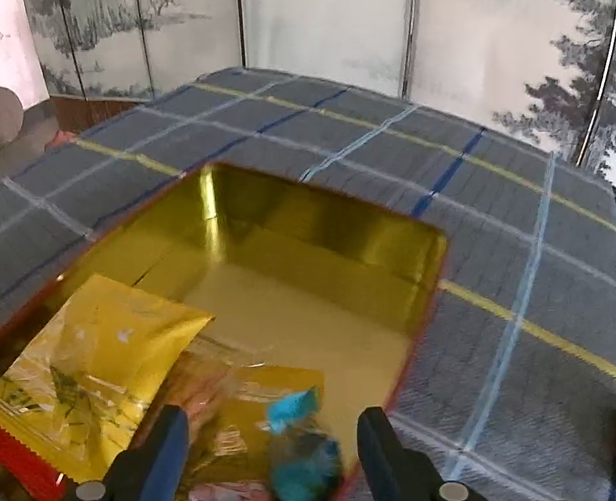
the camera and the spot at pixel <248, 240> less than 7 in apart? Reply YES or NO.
NO
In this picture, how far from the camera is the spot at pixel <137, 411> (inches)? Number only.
5.3
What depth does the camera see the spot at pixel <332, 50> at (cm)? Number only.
101.9
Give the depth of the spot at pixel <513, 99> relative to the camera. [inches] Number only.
32.8
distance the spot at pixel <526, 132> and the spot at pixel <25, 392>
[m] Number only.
1.048
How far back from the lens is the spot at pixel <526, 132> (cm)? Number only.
85.7
